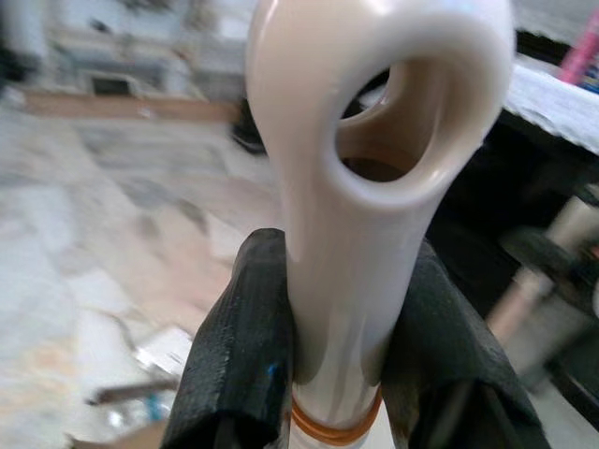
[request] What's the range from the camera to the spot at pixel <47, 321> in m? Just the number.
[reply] 0.926
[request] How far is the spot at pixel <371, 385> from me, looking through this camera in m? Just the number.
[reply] 0.077
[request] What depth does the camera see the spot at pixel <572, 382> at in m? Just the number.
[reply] 0.777
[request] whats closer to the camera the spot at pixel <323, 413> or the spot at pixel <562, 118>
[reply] spot at pixel <323, 413>
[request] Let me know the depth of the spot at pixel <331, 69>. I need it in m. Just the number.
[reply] 0.048
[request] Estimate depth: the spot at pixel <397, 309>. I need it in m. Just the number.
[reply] 0.064
